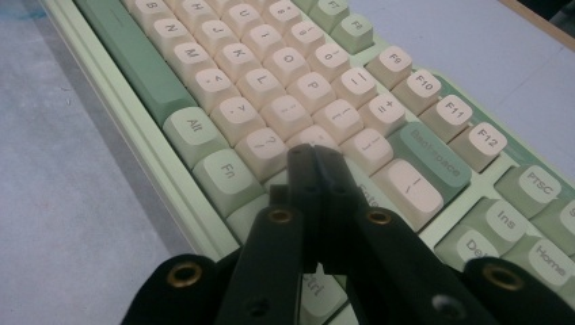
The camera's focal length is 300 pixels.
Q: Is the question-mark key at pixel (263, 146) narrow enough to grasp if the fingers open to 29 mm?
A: Yep
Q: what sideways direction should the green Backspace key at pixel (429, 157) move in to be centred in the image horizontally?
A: Left
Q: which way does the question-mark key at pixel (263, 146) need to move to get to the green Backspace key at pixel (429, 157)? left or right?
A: Right
